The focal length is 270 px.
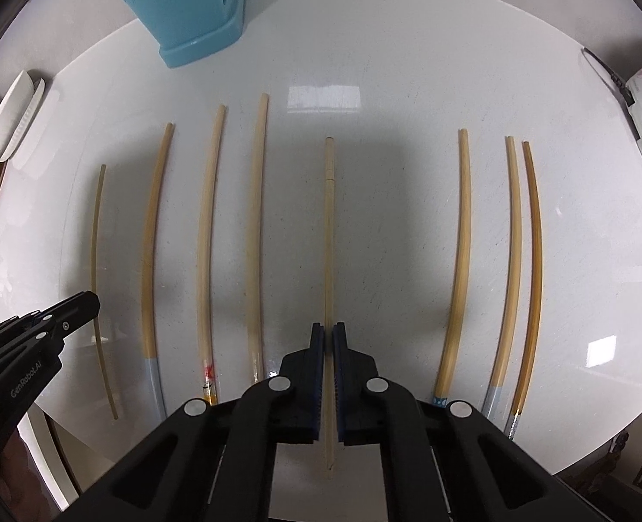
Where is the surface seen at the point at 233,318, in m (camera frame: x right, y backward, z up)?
(-0.050, -0.143, -0.032)

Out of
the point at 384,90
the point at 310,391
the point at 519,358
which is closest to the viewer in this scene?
the point at 310,391

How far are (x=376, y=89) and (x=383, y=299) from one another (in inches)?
5.41

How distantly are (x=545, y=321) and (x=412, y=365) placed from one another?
0.100 metres

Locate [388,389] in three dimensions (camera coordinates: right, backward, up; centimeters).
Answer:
(2.1, -7.5, -4.0)

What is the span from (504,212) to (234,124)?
0.184 m

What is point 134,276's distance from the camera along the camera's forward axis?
0.151 m

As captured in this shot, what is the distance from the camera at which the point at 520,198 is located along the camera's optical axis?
0.453ft

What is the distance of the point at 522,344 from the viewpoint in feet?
0.421

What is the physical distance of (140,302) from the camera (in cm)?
14.9

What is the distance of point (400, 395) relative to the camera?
72 mm

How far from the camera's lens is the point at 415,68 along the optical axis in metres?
0.153

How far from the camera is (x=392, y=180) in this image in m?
0.145

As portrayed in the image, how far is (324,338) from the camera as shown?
12.5cm

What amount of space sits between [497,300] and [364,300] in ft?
0.270

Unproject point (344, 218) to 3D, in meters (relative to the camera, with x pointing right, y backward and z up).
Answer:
(0.013, -0.144, 0.023)

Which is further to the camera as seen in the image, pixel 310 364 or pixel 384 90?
pixel 384 90

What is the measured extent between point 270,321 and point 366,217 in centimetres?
7.7

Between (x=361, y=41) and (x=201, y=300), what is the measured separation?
22.4cm

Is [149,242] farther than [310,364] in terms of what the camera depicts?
Yes

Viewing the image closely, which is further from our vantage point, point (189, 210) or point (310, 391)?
point (189, 210)

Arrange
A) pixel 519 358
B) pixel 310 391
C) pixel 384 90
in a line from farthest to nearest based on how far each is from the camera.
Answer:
pixel 384 90
pixel 519 358
pixel 310 391

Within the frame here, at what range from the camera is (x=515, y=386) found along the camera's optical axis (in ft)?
0.411
